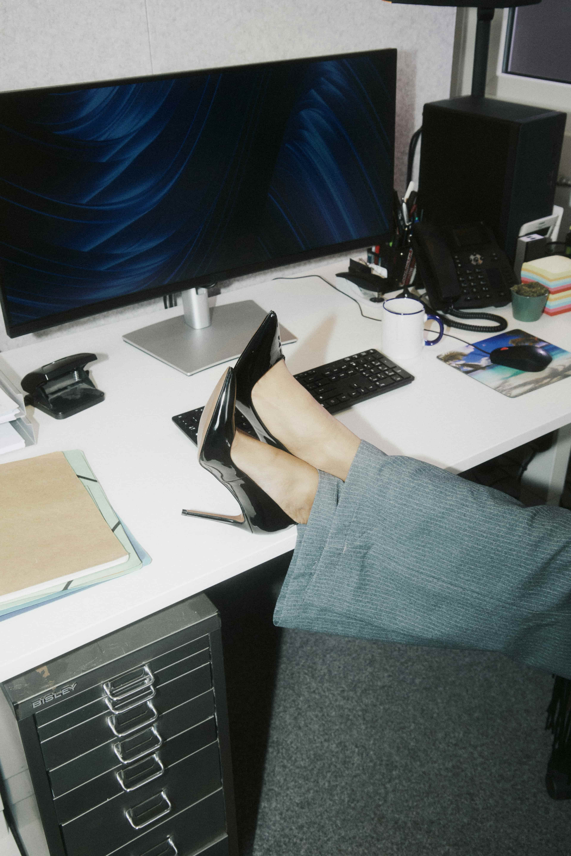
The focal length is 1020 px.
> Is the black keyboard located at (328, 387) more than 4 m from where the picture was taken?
Nope
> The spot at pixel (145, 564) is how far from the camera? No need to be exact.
Approx. 1.4 m
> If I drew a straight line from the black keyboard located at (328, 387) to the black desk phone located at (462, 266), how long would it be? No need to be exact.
Approx. 0.5 m
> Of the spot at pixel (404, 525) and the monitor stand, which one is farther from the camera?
The monitor stand
